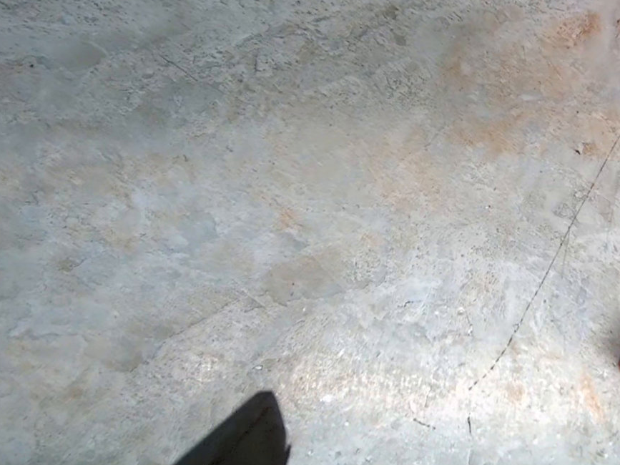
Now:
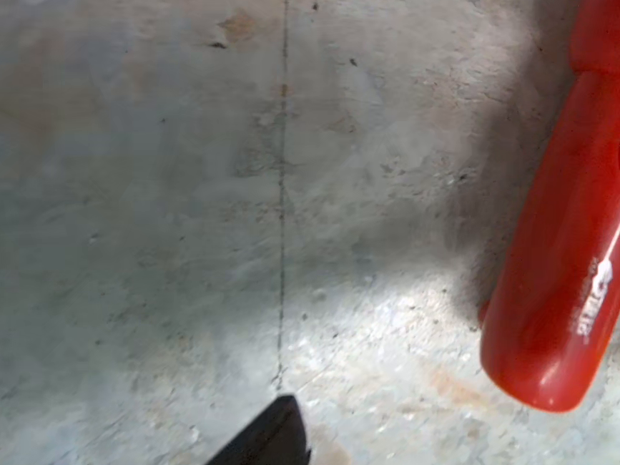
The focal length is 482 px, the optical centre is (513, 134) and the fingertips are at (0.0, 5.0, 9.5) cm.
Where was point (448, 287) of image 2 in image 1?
[613, 330]
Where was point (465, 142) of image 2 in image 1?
out of view
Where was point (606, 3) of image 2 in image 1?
out of view
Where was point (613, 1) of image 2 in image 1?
out of view
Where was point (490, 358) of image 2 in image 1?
out of view
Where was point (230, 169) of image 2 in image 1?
[553, 208]
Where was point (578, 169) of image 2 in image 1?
out of view
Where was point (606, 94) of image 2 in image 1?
out of view
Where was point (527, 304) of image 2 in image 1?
out of view
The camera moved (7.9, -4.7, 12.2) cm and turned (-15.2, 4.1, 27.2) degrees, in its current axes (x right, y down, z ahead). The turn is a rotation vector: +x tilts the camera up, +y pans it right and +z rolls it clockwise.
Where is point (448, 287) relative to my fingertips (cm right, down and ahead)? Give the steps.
Match in image 1: (613, 330)
Lens distortion: small
With the camera's turn undone = (613, 330) rotated by (15.2, -4.1, -27.2) degrees = (618, 142)
Parallax in x = 618 - 448 = 170 px
Pixels from centre = 618 - 513 = 105 px
Depth = (focal length * move right - pixels from centre * move ahead) / parallax = (482 * 7.9 - 105 * 12.2) / 170 = (3807.8 - 1281) / 170 = 2526.8 / 170 = 14.9 cm
Right of the camera ~ -2.0 cm
Down from the camera ~ 4.4 cm
Offset = (right, down, depth) - fingertips = (-2.0, 4.4, 14.9) - (0.0, 5.0, 9.5) = (-2.0, -0.6, 5.4) cm
Between the fingers? no
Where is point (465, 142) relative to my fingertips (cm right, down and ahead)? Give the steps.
Match in image 1: out of view, so can't triangulate
Depth ~ 15.1 cm
Right of the camera = (x - centre x) * depth / focal length = (465 - 513) * 15.1 / 482 = -1.5 cm
Down from the camera = (y - centre y) * depth / focal length = (142 - 134) * 15.1 / 482 = 0.3 cm
Offset = (right, down, depth) - fingertips = (-1.5, 0.3, 15.1) - (0.0, 5.0, 9.5) = (-1.5, -4.7, 5.6) cm
Between the fingers? no
